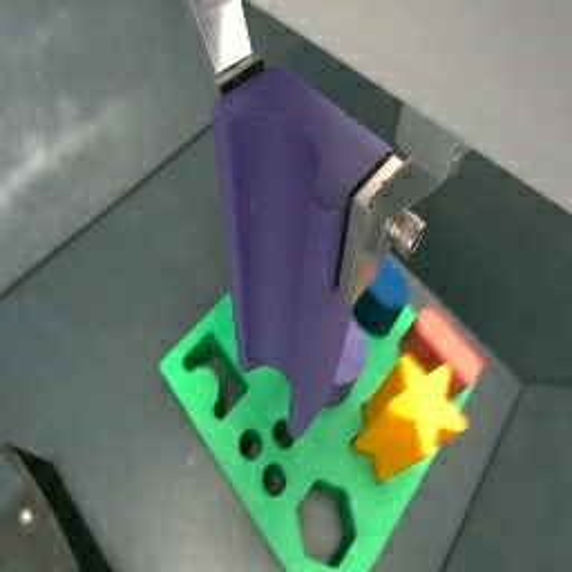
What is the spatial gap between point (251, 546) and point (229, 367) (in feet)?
0.436

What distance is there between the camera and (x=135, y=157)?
477mm

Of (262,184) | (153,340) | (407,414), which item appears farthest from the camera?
(153,340)

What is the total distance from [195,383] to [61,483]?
15.2 cm

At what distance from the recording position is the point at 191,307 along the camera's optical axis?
0.423 metres

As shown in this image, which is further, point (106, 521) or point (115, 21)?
point (115, 21)

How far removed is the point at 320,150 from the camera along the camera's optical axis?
0.120 metres

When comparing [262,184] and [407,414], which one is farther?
[407,414]

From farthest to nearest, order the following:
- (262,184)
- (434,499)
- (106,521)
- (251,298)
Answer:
(434,499)
(106,521)
(251,298)
(262,184)

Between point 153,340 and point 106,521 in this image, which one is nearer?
point 106,521

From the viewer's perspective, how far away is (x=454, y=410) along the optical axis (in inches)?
9.50

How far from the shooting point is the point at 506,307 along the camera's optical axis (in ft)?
1.297

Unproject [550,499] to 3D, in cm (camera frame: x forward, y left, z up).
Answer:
(32.3, -25.3, -15.0)

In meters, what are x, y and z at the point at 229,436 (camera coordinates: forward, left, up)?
(0.321, 0.047, -0.105)

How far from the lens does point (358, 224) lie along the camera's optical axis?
0.110 m

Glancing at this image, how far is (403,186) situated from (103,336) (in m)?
0.388

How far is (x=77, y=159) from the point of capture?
0.439 metres

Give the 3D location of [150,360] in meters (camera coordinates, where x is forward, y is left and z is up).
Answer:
(0.395, 0.146, -0.064)

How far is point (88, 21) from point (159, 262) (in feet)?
0.813

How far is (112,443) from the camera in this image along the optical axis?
360mm

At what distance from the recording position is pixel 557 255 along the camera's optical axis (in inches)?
13.54

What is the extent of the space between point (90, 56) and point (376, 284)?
414 millimetres

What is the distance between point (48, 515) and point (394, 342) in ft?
1.105
